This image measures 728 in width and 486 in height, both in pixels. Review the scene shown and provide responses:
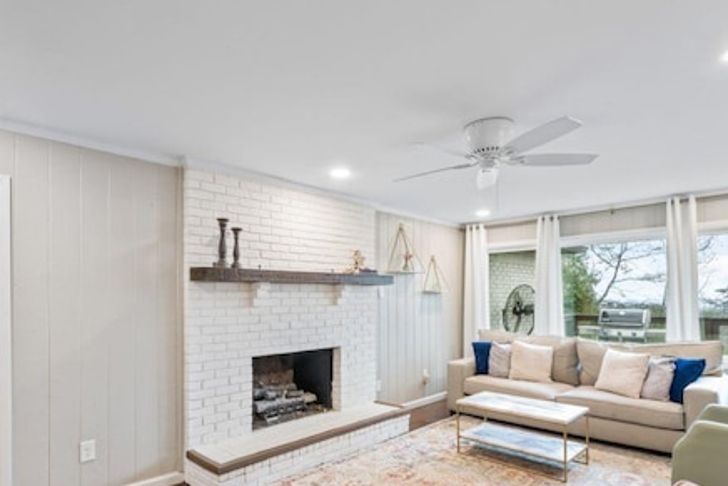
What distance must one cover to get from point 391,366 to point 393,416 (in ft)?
3.24

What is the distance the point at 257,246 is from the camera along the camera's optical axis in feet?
12.2

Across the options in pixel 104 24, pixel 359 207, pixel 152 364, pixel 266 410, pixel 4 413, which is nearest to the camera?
pixel 104 24

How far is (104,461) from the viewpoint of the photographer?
8.92ft

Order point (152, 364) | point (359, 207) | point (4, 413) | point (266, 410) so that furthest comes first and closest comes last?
point (359, 207) > point (266, 410) > point (152, 364) > point (4, 413)

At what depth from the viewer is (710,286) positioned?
188 inches

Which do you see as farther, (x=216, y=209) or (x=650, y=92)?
(x=216, y=209)

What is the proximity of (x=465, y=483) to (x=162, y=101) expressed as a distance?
315 centimetres

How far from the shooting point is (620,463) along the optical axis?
3.63 meters

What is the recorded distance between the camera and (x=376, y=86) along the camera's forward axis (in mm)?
2300

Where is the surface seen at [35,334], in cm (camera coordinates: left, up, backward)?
(199, -56, -253)

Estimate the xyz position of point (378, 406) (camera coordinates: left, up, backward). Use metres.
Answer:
(-0.13, -1.64, -4.32)

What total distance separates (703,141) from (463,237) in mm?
3447

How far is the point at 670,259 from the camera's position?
4819 mm

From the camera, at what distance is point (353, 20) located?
1.77 metres

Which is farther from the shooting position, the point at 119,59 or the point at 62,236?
the point at 62,236

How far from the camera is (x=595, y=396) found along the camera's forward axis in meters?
4.19

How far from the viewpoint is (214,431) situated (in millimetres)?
3220

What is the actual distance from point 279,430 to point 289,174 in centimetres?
215

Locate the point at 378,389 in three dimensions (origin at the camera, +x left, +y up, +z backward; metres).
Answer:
(-0.14, -1.66, -4.89)

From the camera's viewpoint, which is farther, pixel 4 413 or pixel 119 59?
pixel 4 413

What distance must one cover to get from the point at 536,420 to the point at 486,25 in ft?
9.50

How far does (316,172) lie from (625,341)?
399 centimetres
